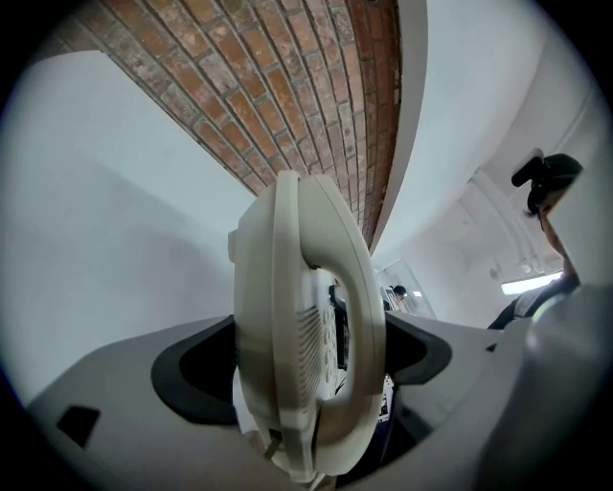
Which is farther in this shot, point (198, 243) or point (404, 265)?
point (404, 265)

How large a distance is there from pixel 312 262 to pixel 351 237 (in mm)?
24

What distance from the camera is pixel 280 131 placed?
383 mm

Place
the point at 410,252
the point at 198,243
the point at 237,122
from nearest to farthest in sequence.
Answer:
the point at 198,243 < the point at 237,122 < the point at 410,252

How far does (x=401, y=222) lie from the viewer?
1.289 meters

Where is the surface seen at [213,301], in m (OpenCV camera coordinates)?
(-0.183, 0.110, 0.235)

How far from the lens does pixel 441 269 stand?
7.538 feet

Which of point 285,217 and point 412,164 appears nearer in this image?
point 285,217

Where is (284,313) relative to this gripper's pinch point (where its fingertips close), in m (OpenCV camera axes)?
(-0.019, -0.022, -0.049)

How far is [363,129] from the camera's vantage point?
0.471 metres

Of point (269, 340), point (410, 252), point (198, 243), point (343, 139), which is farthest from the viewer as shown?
point (410, 252)

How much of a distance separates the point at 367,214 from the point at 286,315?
122.7cm

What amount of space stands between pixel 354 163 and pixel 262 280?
2.369 ft

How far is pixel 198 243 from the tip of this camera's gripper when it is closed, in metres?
0.272

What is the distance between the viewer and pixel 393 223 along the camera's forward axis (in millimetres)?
1197

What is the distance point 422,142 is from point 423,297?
317.2 centimetres

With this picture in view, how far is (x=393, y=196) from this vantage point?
0.807 metres

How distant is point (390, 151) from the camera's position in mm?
615

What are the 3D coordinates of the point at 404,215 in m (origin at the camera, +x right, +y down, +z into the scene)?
(0.851, -0.255, 1.136)

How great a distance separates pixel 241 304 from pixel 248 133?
47.6 cm

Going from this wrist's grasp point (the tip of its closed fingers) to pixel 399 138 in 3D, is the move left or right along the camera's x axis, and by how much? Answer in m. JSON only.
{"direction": "right", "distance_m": 0.385}

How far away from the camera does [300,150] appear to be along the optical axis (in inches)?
18.44

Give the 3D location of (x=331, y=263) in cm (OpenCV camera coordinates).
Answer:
(1.1, 1.0, 7.1)

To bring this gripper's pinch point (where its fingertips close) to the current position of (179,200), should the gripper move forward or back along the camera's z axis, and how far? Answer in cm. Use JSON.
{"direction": "forward", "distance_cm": 11.1}

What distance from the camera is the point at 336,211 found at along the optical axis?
0.243 ft

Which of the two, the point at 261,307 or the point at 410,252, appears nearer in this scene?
the point at 261,307

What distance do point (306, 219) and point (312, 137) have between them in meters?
0.514
